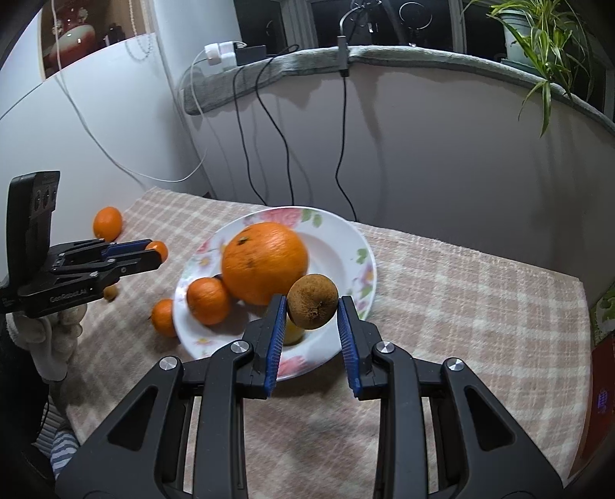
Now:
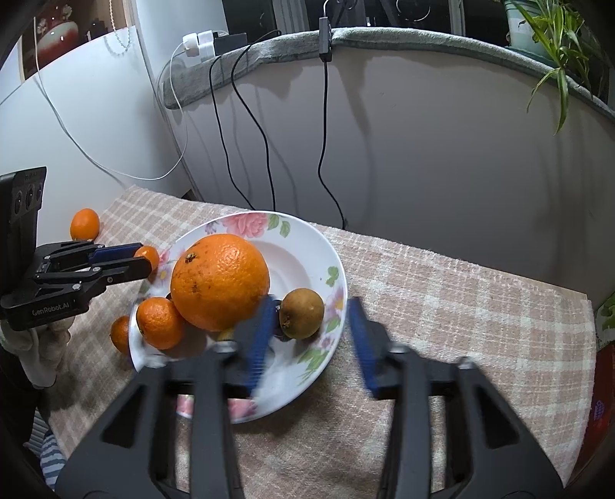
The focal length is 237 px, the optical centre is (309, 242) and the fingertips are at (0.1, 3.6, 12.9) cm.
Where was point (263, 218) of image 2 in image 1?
[297, 212]
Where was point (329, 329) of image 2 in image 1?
[363, 295]
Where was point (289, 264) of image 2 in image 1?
[321, 249]
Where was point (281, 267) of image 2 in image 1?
[314, 252]
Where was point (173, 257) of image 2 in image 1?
[214, 246]
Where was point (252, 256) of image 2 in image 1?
[297, 239]
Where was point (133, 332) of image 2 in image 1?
[178, 311]
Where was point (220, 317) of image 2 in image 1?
[271, 289]
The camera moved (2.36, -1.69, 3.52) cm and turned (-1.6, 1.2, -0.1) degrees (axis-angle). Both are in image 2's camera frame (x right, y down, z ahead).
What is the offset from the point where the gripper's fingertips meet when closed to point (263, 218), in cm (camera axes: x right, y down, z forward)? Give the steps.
In image 1: (297, 212)
Lens distortion: small
With the camera's turn undone = (297, 212) rotated by (1.6, -1.2, 0.1) degrees = (292, 205)
Parallax in x = 292 - 263 = 29 px
Pixels from centre = 292 - 309 = -17 px
Depth = (focal length * move right - pixels from centre * move ahead) / parallax = (237 * 2.36 - (-17) * 3.52) / 29 = (559.32 - (-59.84)) / 29 = 619.16 / 29 = 21.4 cm
Right of the camera = (x - centre x) * depth / focal length = (263 - 309) * 21.4 / 237 = -4.2 cm
Down from the camera = (y - centre y) * depth / focal length = (218 - 242) * 21.4 / 237 = -2.2 cm
Offset = (right, down, depth) - fingertips = (-4.2, -2.2, 21.4) - (0.1, 3.6, 12.9) = (-4.3, -5.8, 8.5) cm
Would closing now pinch that exact spot? no
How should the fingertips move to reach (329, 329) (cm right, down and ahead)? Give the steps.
In image 1: (363, 295)
Lens distortion: small
With the camera's turn undone = (363, 295) rotated by (1.6, -1.2, 0.1) degrees = (357, 288)
Parallax in y = 288 - 329 = -41 px
Pixels from centre = 288 - 242 = 46 px
Depth = (focal length * move down - pixels from centre * move ahead) / parallax = (237 * (-1.69) - 46 * 3.52) / (-41) = (-400.53 - 161.92) / (-41) = -562.45 / (-41) = 13.7 cm
Right of the camera ≈ 1.2 cm
Down from the camera ≈ 5.3 cm
Offset = (right, down, depth) - fingertips = (1.2, 5.3, 13.7) - (0.1, 3.6, 12.9) = (1.1, 1.7, 0.8) cm
Would closing now pinch that exact spot? maybe
